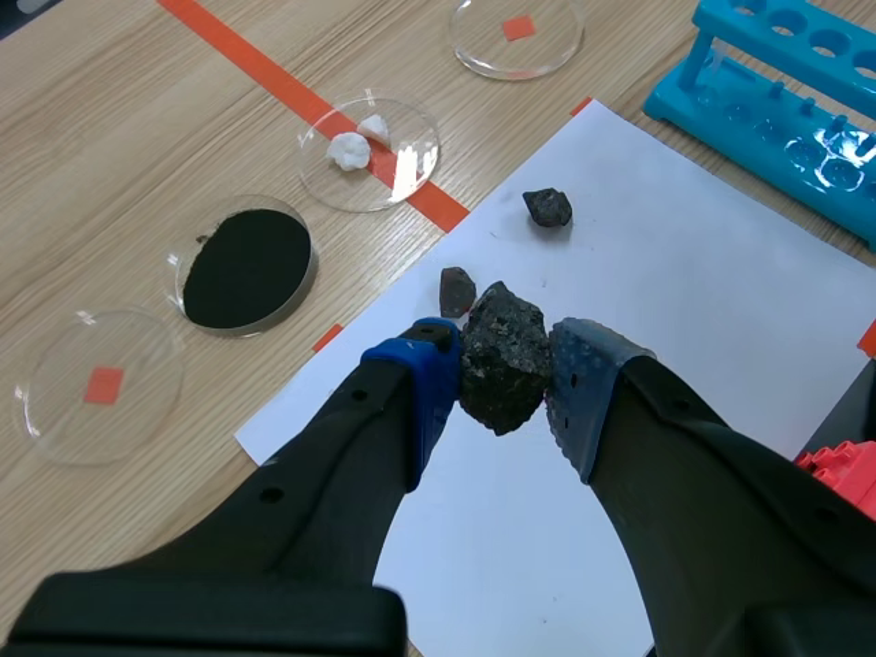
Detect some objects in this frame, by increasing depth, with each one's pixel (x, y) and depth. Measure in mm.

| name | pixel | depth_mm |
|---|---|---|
| white paper sheet | [500, 548] | 244 |
| clear glass petri dish | [108, 381] | 290 |
| blue test tube rack | [810, 153] | 294 |
| clear glass petri dish | [299, 263] | 301 |
| black powder | [255, 260] | 306 |
| white chunk | [351, 151] | 320 |
| clear glass petri dish | [397, 171] | 326 |
| white chunk | [374, 127] | 327 |
| clear glass petri dish | [516, 40] | 360 |

